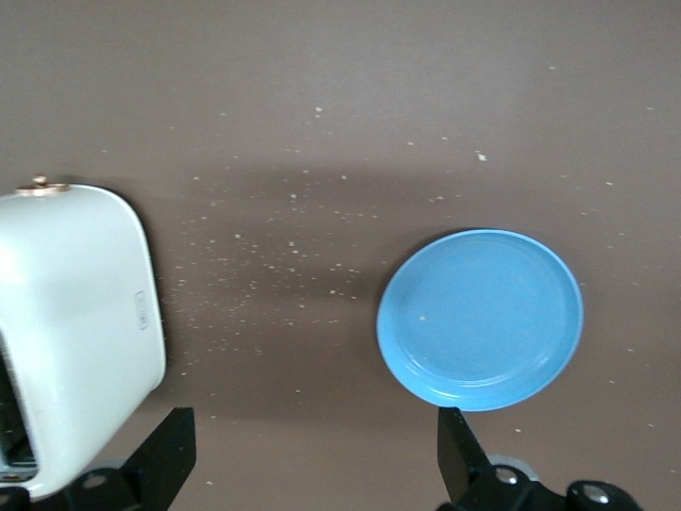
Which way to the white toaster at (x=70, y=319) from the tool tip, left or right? left
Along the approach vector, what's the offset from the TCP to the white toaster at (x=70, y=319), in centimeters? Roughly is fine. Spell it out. fourteen centimetres
